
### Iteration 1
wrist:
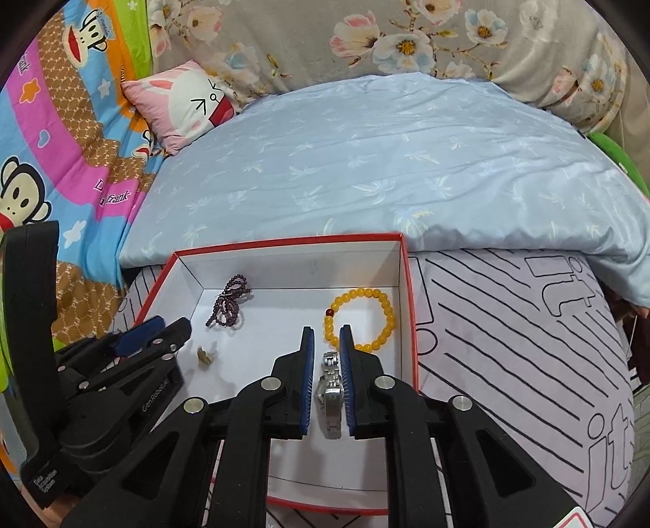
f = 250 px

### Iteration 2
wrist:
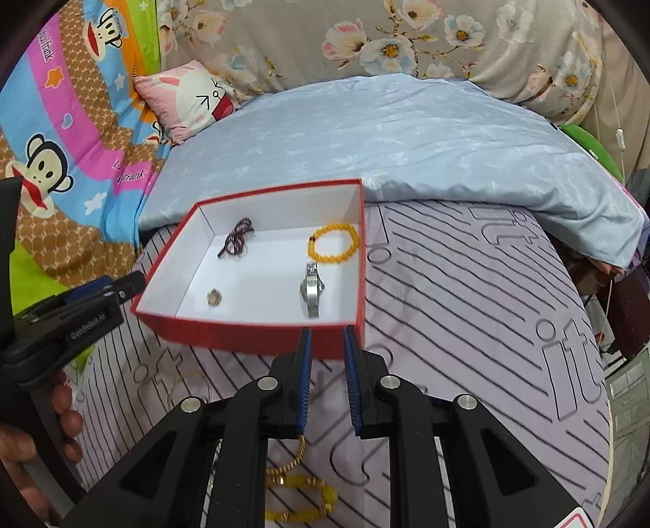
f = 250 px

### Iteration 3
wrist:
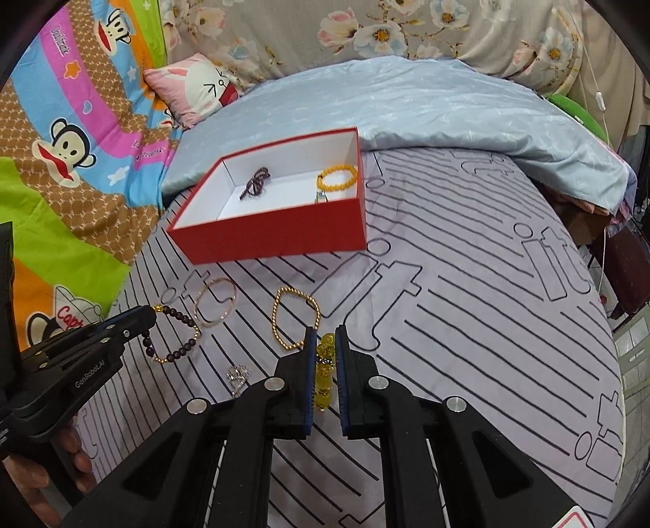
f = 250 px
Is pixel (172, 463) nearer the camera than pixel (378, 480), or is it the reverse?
Pixel (172, 463)
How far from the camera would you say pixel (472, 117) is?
Approx. 14.3 in
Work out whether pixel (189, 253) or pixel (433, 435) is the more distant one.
Pixel (189, 253)
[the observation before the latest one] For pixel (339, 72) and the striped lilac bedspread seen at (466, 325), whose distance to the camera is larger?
Pixel (339, 72)
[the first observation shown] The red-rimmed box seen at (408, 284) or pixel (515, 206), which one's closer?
The red-rimmed box seen at (408, 284)
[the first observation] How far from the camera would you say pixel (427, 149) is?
Approx. 13.0 in
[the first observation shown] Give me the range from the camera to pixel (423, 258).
Approx. 9.6 in
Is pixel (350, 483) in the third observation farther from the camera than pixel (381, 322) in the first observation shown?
No
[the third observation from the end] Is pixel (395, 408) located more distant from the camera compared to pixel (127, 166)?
No
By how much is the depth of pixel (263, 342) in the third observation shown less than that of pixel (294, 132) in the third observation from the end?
9.9 in
